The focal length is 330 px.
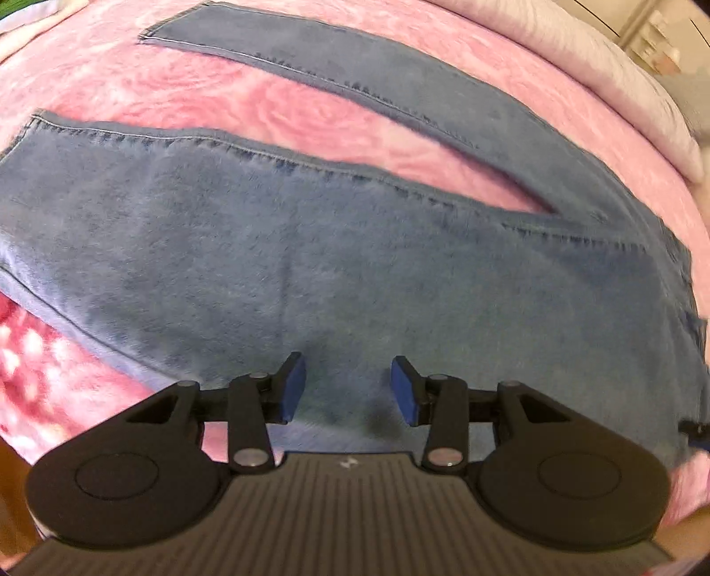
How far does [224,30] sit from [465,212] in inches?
14.03

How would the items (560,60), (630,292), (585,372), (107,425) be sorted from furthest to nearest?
1. (560,60)
2. (630,292)
3. (585,372)
4. (107,425)

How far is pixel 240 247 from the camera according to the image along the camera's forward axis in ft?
0.567

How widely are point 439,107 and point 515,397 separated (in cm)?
31.3

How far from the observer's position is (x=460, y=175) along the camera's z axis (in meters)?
0.265

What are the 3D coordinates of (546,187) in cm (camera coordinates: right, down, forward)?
(20.1, -10.0, 28.5)

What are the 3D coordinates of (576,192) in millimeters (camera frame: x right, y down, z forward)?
(257, -105, 301)

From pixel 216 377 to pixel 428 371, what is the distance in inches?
4.26

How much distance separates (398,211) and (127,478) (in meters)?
0.194

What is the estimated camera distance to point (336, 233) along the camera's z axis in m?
0.190

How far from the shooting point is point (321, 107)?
261 millimetres

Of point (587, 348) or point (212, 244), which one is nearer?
point (212, 244)

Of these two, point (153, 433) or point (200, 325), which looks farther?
point (200, 325)

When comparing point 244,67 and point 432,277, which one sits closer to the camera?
point 432,277

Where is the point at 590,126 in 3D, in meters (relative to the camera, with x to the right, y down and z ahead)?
(0.464, -0.306, 0.458)

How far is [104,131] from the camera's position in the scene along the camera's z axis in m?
0.183

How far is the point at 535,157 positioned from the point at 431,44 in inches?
10.11

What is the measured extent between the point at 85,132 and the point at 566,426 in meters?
0.324

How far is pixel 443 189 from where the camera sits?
24.9 centimetres

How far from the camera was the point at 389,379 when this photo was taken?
0.164 m

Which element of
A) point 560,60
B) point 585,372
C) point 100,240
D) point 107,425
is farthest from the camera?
point 560,60

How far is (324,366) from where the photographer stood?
16.0cm

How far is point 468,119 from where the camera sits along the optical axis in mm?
307
